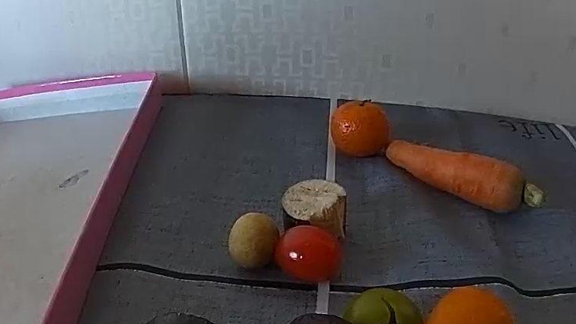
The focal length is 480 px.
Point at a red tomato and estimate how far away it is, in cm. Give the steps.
Pixel: (307, 254)
Endpoints: (278, 240), (338, 266)
Apparent size = sqrt((338 - 278)^2 + (266 - 240)^2) = 65 px
True size: about 3.0 cm
Distance from the camera = focal length * true size / apparent size = 480 * 3.0 / 65 = 22.2 cm
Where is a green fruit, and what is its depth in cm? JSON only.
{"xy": [385, 314], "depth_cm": 17.1}
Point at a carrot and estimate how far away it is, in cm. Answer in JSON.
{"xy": [484, 180], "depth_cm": 25.4}
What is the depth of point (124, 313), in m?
0.207
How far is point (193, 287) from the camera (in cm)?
22.2
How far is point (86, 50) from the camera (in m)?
0.373
